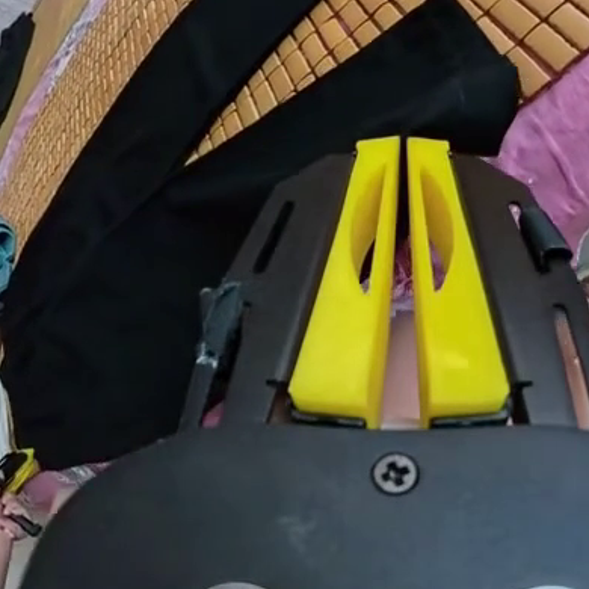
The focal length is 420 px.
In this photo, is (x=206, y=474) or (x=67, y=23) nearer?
(x=206, y=474)

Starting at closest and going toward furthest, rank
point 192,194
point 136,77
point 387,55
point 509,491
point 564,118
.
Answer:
point 509,491
point 564,118
point 387,55
point 192,194
point 136,77

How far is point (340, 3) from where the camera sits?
330 mm

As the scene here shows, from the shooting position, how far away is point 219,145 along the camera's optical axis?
419 mm

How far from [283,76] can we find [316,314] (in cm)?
36.3

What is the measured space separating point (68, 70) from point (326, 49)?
0.865 meters

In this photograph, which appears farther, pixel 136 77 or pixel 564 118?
pixel 136 77

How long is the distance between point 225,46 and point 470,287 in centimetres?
47.4

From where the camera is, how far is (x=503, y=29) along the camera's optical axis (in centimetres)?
22.9

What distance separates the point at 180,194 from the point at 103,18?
65.2cm

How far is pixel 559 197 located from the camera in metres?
0.248

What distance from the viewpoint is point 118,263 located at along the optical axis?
0.544m

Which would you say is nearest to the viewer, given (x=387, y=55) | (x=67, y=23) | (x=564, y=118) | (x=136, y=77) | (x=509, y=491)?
(x=509, y=491)

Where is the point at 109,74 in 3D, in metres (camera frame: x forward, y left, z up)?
(0.690, 0.363, 0.368)

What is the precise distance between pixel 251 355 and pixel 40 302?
77.0 centimetres

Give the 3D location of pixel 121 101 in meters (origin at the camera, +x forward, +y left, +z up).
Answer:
(0.607, 0.286, 0.276)

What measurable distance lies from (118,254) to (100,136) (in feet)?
0.770

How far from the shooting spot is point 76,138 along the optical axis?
76.0cm

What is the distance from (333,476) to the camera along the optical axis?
2.20 inches

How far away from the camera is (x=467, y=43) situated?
24.4 centimetres

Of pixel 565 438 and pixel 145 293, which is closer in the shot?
pixel 565 438

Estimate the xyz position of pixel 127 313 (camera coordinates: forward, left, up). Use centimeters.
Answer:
(52.5, 20.3, -3.2)

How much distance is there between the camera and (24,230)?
0.929 metres
